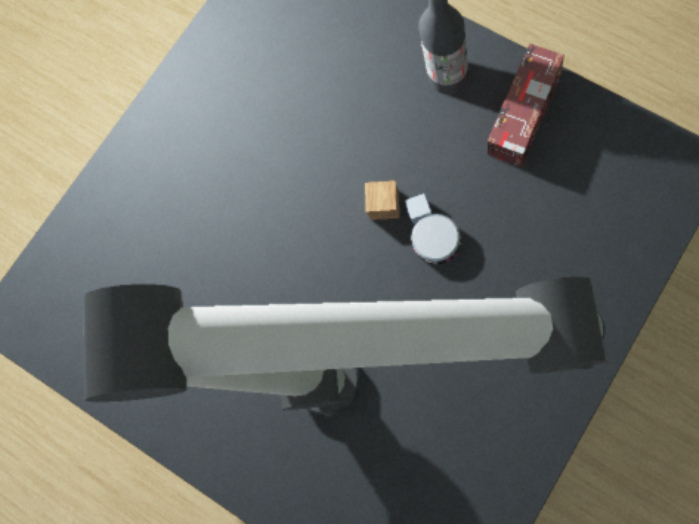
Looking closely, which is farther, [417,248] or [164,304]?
[417,248]

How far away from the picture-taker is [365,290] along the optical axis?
1.355 m

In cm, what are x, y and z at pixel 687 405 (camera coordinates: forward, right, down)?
(199.4, 92.6, 39.5)

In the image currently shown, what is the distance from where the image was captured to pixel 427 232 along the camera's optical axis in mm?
1321

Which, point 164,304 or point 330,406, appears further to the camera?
point 330,406

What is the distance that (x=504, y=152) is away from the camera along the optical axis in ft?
4.322

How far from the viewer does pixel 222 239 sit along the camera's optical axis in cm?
142.8

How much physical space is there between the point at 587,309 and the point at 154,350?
44.9 cm

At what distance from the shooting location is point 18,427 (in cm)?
234.9

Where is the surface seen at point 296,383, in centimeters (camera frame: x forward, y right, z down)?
(106.1, -7.1, 16.6)

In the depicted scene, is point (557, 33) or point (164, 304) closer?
point (164, 304)

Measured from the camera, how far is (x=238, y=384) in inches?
35.94

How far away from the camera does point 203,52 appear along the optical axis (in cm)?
152.4

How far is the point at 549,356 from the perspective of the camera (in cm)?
80.8

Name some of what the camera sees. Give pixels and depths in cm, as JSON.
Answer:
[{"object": "cube", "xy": [382, 200], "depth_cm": 133.1}, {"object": "bottle", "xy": [444, 40], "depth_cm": 122.2}, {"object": "can", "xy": [436, 239], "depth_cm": 131.5}, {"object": "box", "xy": [525, 105], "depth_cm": 130.1}]

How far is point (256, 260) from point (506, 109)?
524mm

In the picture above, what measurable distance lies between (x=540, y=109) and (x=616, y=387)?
105.2cm

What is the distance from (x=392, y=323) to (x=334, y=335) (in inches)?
2.38
